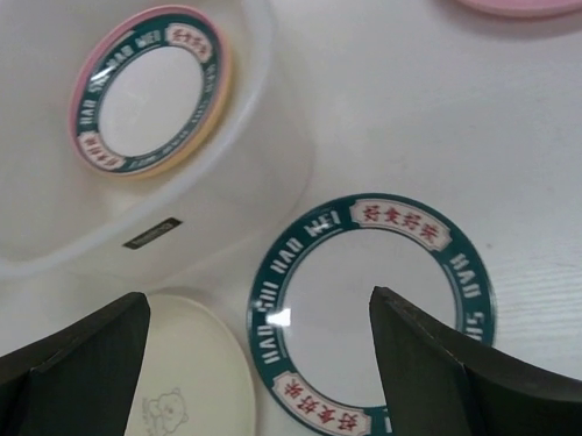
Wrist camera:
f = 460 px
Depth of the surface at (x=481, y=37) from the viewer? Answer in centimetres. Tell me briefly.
The surface at (x=481, y=37) is at a depth of 38.7 cm.

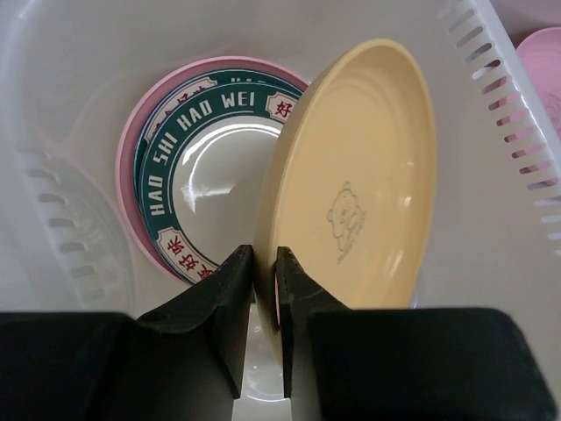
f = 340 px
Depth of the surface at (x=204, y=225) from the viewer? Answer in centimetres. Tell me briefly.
The surface at (x=204, y=225) is at a depth of 27.4 cm.

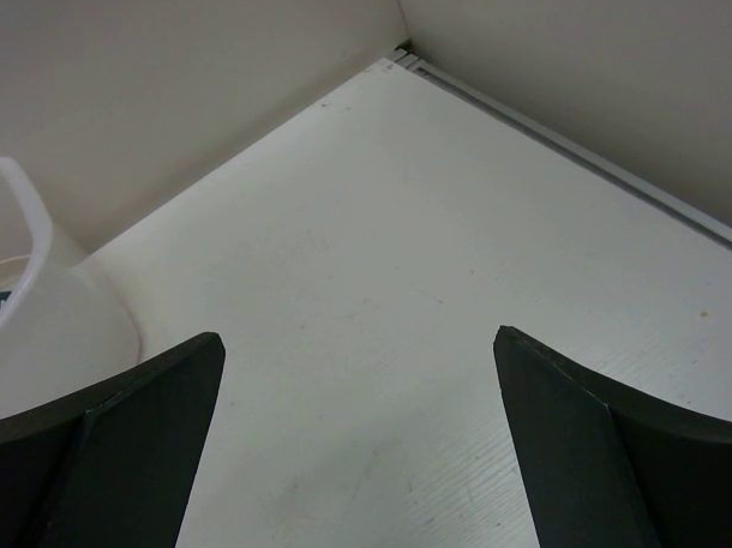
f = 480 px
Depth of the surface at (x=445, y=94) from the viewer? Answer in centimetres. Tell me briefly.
The surface at (x=445, y=94) is at a depth of 55.6 cm.

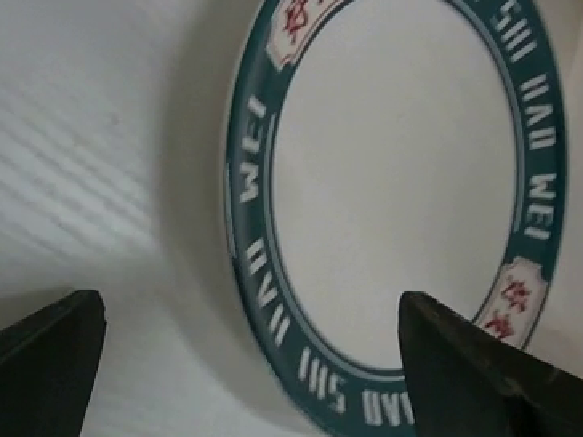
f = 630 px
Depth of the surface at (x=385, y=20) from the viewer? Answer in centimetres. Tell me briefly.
The surface at (x=385, y=20) is at a depth of 21.1 cm.

